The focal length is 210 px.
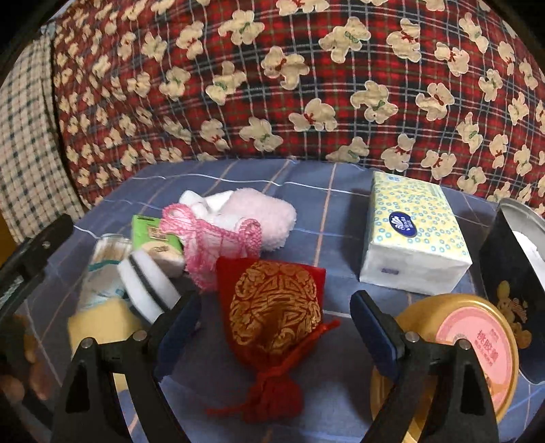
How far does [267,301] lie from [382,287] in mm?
109

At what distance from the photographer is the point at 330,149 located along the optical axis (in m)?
0.33

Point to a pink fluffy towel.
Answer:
[262, 218]

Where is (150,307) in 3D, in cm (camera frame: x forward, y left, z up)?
(10.7, 7.7, -4.5)

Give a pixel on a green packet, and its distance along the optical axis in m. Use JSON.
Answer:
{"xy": [150, 231], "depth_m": 0.180}

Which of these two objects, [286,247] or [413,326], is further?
[286,247]

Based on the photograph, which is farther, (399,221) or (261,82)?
(261,82)

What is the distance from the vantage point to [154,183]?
1.163ft

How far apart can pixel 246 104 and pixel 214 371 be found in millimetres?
365

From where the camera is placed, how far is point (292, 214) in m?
0.21

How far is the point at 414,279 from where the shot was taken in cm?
14.3

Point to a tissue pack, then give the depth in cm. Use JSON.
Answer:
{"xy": [412, 231], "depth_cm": 13.7}

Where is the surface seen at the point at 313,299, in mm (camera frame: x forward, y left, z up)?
(132, -25, -43)

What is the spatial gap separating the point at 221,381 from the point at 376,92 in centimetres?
38.8

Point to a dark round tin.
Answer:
[511,273]

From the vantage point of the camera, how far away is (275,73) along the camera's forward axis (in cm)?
25.3

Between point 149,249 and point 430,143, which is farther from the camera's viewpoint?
point 430,143

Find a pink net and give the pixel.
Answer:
(211, 245)

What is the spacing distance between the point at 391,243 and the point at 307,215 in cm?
12.4

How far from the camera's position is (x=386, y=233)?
14.0 centimetres

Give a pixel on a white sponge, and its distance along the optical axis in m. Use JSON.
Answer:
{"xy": [146, 283], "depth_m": 0.110}

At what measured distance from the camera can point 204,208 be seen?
0.18 meters

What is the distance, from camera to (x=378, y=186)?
189 millimetres
